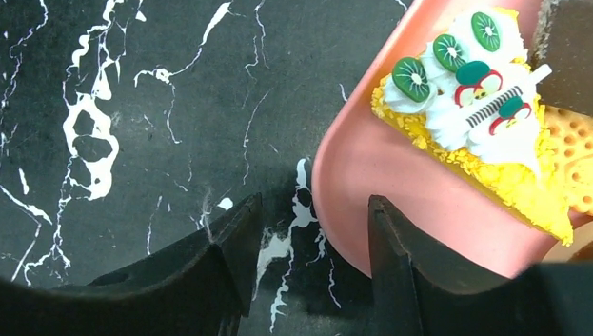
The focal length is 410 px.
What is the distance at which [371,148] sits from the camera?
0.494 ft

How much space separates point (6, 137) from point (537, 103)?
0.21 meters

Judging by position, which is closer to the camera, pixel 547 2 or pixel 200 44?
pixel 547 2

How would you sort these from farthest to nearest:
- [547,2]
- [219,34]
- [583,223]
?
[219,34]
[583,223]
[547,2]

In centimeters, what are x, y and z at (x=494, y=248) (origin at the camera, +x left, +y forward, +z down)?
(-7.2, 14.4, 2.9)

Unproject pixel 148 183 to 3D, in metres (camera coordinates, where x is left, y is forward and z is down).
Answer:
(0.060, 0.174, 0.006)

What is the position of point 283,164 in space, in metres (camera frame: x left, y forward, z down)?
(0.005, 0.162, -0.002)

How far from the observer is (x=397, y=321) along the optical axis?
8.5 cm

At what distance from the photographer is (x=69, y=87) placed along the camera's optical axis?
17.9cm

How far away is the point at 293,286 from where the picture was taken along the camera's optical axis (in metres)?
0.16

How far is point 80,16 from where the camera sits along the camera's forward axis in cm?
17.6

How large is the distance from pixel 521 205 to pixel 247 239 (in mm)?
81

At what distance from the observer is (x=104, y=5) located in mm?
174

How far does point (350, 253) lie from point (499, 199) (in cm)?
5.3

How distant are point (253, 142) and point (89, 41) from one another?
81 millimetres

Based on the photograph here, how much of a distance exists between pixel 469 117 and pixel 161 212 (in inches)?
4.93

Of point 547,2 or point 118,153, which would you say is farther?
point 118,153

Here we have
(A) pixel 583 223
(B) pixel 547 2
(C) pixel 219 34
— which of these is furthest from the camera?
(C) pixel 219 34

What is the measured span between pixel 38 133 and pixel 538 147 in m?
0.19

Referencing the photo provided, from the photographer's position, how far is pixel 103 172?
17.8 centimetres

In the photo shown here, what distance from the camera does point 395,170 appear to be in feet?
0.49

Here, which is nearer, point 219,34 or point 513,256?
point 513,256

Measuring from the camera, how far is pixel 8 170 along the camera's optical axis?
188 millimetres
